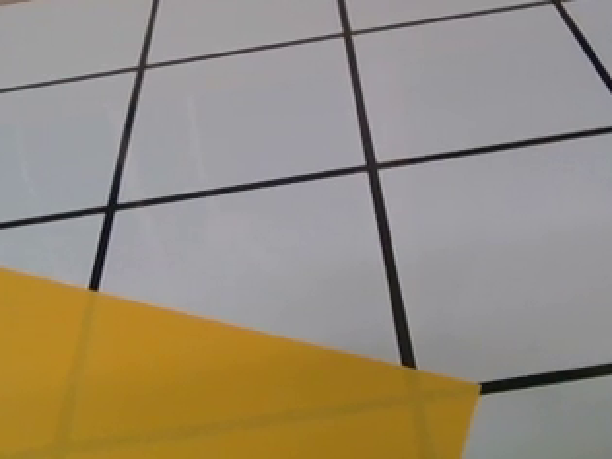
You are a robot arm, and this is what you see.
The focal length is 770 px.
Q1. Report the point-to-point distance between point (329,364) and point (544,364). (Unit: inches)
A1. 2.4 inches

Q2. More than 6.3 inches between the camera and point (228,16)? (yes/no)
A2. yes

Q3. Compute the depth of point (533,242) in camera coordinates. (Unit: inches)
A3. 9.9 inches

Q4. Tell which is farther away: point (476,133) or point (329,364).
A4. point (476,133)

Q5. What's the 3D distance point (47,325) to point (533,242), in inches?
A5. 6.4 inches

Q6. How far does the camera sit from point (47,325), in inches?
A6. 10.1 inches

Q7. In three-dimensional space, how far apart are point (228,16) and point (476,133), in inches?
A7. 6.4 inches

